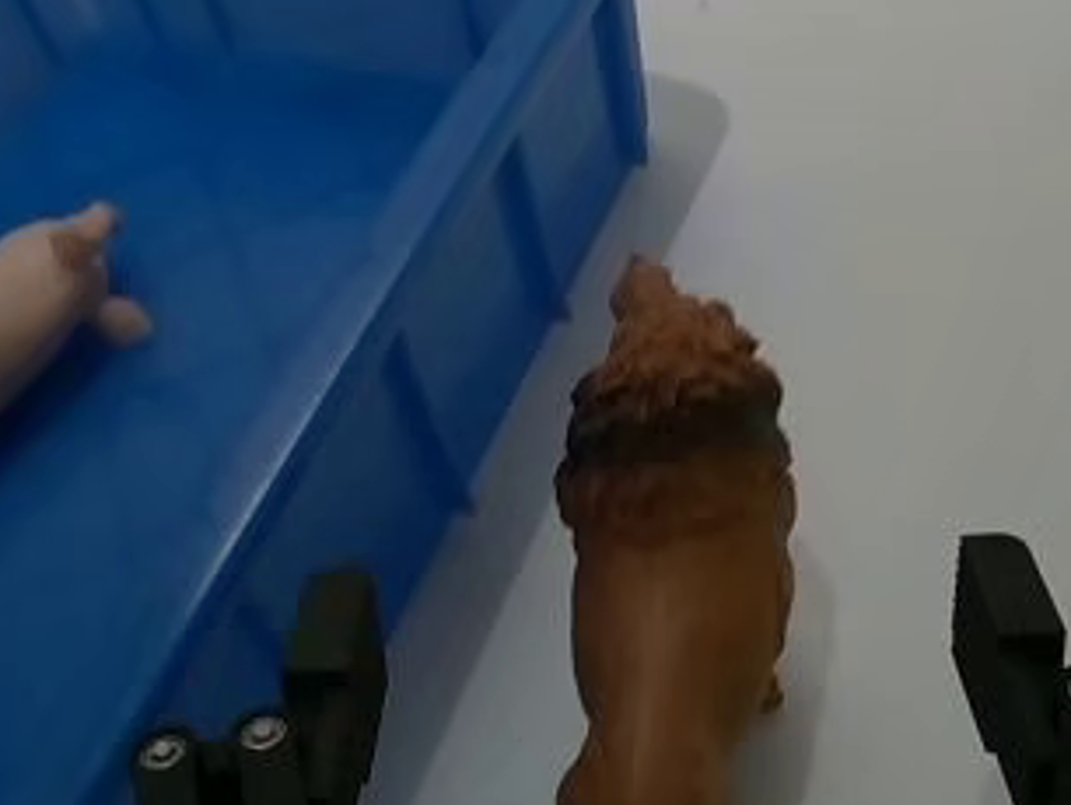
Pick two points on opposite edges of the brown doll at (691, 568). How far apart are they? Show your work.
Physical span ≈ 3.0 cm
Opposite edges: (575, 568), (792, 568)
Span in pixels = 792 - 575 = 217 px
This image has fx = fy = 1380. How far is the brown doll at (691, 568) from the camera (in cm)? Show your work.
Depth = focal length * physical span / span in pixels = 1380 * 3.0 / 217 = 19.1 cm
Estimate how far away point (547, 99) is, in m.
0.251
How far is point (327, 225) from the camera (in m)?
0.306
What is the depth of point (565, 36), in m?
0.237
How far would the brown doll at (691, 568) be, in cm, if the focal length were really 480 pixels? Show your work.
Depth = focal length * physical span / span in pixels = 480 * 3.0 / 217 = 6.6 cm
